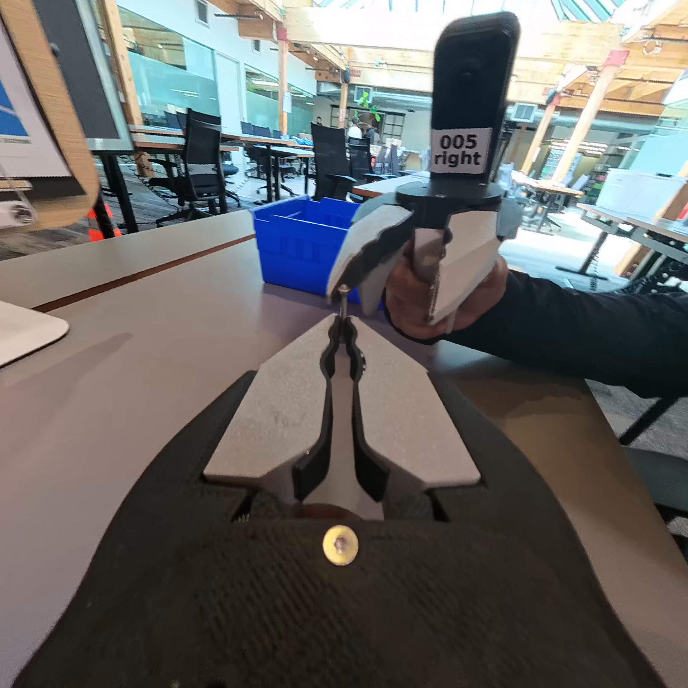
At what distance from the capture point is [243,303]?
38.2 centimetres

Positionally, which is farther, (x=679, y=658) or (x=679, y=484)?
(x=679, y=484)

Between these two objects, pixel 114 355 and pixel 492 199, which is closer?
pixel 492 199

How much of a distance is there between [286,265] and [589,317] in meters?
0.371

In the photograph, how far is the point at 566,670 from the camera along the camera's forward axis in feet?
0.124

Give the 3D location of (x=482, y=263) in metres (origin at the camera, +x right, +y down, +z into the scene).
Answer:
(0.064, -0.037, 0.134)

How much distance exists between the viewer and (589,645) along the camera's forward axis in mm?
40

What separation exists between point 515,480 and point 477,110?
0.216 m

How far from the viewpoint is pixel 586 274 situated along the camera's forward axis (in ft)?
11.130

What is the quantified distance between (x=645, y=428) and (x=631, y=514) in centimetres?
91.2

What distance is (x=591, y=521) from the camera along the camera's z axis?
0.644 ft

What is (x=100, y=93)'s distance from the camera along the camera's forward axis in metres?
0.594

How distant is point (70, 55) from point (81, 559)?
0.848 m

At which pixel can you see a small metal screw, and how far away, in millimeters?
(344, 301), 141 millimeters

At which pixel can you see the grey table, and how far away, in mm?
(167, 335), 307 mm

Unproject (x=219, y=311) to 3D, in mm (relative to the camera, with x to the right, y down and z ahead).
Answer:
(-155, -41, 359)

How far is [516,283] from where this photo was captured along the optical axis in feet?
0.997

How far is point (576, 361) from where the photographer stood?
0.325 metres

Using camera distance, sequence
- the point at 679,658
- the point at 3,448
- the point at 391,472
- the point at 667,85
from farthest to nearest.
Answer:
1. the point at 667,85
2. the point at 3,448
3. the point at 679,658
4. the point at 391,472
